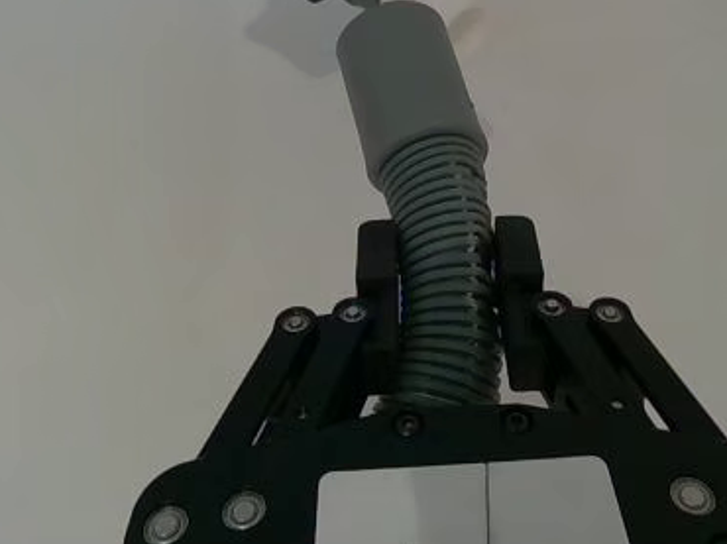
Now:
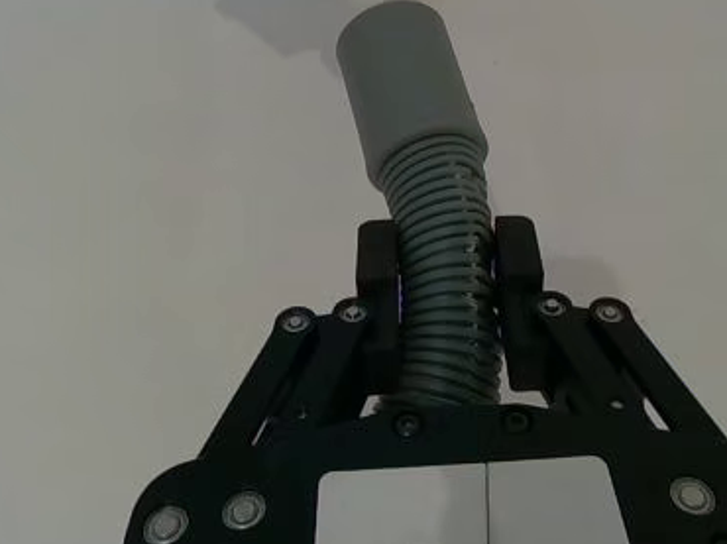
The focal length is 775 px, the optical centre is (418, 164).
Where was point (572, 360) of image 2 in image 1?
on the gripper
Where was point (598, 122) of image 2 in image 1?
[606, 154]
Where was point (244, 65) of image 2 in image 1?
[271, 94]
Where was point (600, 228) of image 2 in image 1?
[608, 253]
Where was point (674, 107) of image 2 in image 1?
[678, 140]
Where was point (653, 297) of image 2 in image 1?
[655, 317]
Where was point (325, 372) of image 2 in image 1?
on the gripper
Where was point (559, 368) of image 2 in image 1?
on the gripper
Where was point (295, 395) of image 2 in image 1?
on the gripper
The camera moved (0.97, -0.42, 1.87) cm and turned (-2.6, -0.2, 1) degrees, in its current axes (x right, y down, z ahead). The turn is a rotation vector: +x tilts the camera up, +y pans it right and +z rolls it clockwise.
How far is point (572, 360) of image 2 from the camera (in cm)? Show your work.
In image 1: it moves with the camera, so can't triangulate
Depth by eye ≈ 14.0 cm
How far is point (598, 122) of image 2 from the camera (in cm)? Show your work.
In image 1: (606, 154)
Lens distortion: small
With the camera's turn undone = (606, 154) rotated by (2.6, 0.2, -1) degrees = (609, 115)
Shift in x = 609 - 598 = 11 px
Pixels from centre = 609 - 418 = 191 px
Depth = (focal length * move right - pixels from centre * move ahead) / shift = (775 * 0.97 - 191 * 1.87) / 11 = (751.75 - 357.17) / 11 = 394.58 / 11 = 35.9 cm
